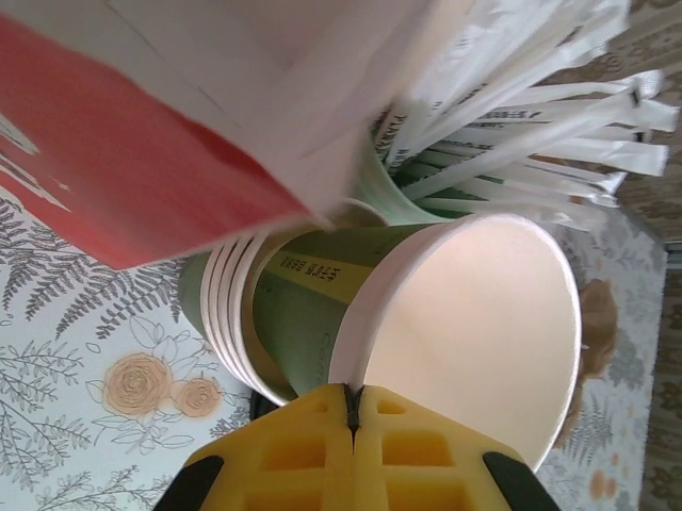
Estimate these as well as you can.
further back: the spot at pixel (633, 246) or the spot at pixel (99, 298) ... spot at pixel (633, 246)
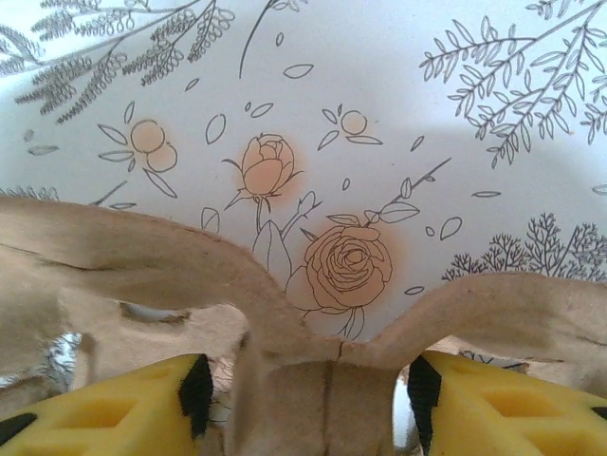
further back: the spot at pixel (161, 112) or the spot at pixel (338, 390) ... spot at pixel (161, 112)
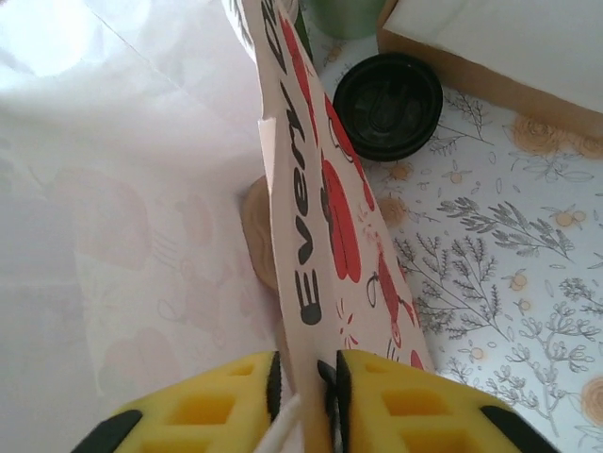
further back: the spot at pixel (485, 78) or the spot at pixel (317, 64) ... spot at pixel (317, 64)
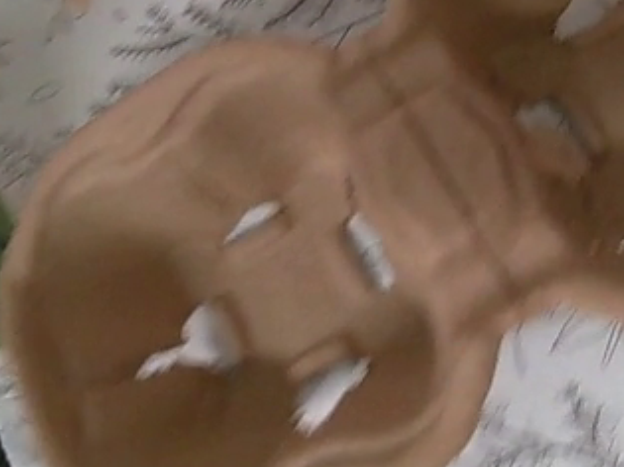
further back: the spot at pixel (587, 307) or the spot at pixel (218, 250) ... spot at pixel (218, 250)
